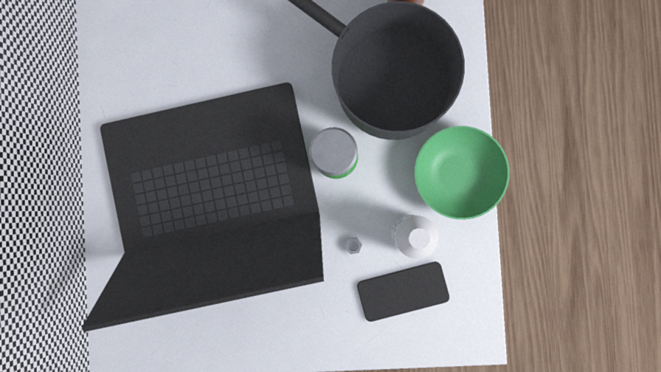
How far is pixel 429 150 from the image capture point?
95.9 cm

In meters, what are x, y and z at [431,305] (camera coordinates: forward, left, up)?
(0.965, -0.168, -0.197)

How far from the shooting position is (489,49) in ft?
5.956

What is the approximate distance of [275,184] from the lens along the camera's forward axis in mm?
982

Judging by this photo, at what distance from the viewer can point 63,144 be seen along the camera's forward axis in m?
0.955

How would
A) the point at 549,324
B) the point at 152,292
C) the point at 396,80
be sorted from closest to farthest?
the point at 152,292
the point at 396,80
the point at 549,324

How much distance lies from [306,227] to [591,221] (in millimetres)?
1192

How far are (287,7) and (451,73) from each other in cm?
30.3

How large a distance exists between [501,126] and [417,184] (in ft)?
3.173

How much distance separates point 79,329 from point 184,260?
23.1cm

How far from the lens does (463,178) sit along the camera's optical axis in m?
0.975

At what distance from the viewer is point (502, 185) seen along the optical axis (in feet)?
3.078

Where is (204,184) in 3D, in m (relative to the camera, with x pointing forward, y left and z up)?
(0.988, 0.213, 0.002)

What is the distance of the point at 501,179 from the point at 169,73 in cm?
59.0

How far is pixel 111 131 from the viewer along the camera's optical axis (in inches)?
39.41

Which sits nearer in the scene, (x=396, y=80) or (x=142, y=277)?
(x=142, y=277)

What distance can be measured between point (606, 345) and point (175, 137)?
1.454 meters

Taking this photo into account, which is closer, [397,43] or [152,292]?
[152,292]

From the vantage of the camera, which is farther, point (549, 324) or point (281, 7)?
point (549, 324)

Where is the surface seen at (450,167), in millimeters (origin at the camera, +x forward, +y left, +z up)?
(976, -201, 31)

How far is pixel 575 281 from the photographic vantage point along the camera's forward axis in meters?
1.776

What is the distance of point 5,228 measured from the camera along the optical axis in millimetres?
787

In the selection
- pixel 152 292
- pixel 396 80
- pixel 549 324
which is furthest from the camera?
pixel 549 324
